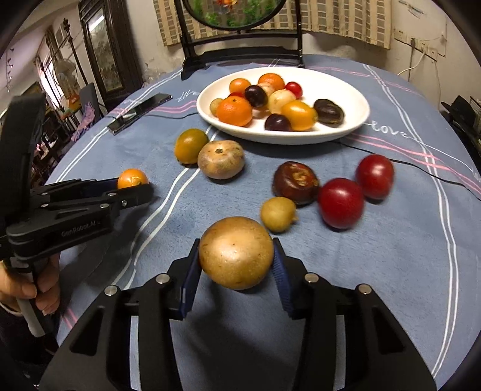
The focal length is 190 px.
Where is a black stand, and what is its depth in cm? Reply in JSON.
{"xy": [194, 61], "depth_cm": 46.3}
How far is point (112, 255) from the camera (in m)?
0.14
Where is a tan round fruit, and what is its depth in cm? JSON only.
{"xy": [236, 249], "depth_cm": 9.4}
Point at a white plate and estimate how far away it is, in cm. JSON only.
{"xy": [318, 84], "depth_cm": 26.7}
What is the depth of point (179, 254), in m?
0.14
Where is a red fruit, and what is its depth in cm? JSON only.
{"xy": [339, 198], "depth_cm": 11.5}
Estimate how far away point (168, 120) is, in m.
0.28
